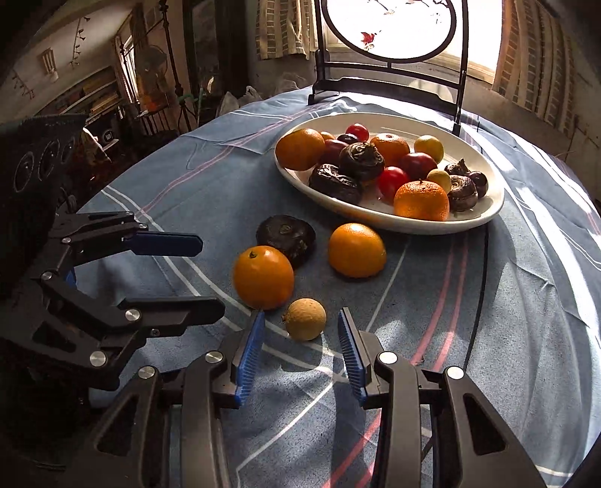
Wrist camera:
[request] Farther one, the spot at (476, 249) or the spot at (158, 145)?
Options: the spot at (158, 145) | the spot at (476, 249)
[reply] the spot at (158, 145)
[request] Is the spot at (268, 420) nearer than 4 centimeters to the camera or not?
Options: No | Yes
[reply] No
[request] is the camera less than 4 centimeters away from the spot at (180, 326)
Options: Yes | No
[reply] No
